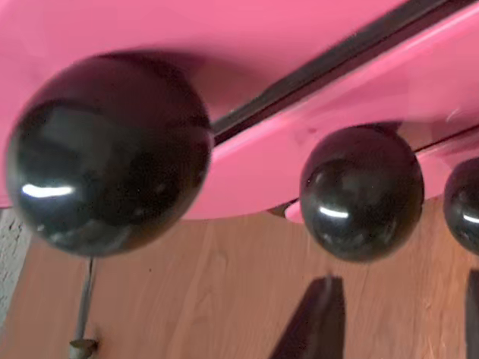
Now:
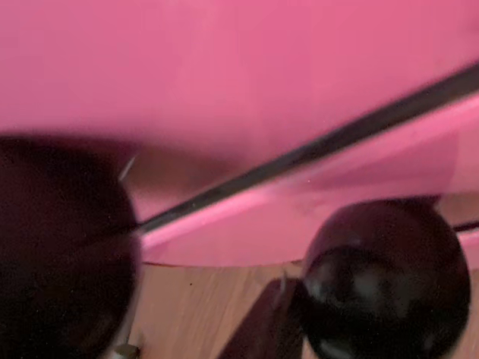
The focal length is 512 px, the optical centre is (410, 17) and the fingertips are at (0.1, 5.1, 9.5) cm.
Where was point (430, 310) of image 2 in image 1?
[396, 199]
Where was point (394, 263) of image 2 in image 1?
[370, 166]
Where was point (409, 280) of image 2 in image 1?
[381, 177]
